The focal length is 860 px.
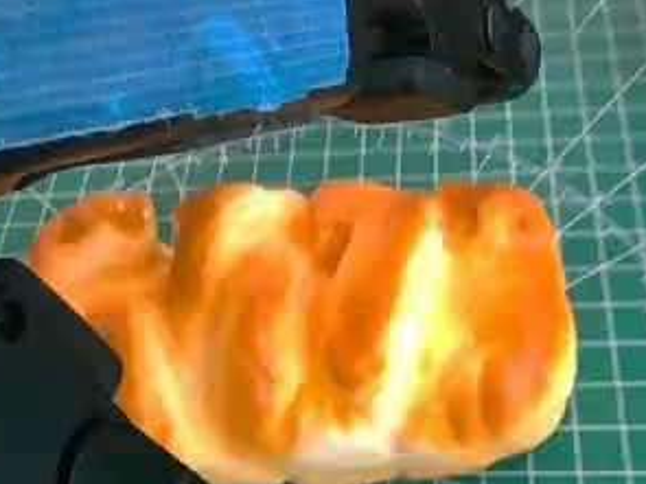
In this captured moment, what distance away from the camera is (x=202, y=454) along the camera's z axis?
16.1 cm

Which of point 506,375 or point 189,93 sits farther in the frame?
point 506,375

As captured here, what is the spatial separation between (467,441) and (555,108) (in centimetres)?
11.0

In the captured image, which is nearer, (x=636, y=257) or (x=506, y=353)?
(x=506, y=353)

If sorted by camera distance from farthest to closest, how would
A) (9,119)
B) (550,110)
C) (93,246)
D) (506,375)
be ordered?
(550,110), (93,246), (506,375), (9,119)

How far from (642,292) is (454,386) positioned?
0.067 m

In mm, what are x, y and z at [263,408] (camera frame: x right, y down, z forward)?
(-10, 30, 153)

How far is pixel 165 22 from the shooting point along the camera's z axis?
68mm

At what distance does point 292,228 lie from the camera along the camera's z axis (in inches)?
6.71

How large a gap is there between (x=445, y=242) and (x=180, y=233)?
5.3cm

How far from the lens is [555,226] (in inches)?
8.14

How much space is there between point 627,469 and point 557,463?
14 mm

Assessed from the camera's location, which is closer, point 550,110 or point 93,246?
point 93,246

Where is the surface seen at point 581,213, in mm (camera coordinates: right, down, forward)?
(63, -7, 207)

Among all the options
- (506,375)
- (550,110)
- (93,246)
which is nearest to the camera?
(506,375)

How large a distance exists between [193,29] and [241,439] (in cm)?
10.2

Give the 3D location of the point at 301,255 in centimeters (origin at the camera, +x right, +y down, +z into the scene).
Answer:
(-0.4, 0.3, 16.6)

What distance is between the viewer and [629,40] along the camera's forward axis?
23.6cm

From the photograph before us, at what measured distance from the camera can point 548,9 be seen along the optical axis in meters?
0.248

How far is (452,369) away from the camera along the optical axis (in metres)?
0.150

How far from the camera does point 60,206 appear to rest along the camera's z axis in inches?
9.45

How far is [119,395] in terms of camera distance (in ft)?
0.520

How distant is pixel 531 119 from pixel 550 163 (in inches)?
0.61
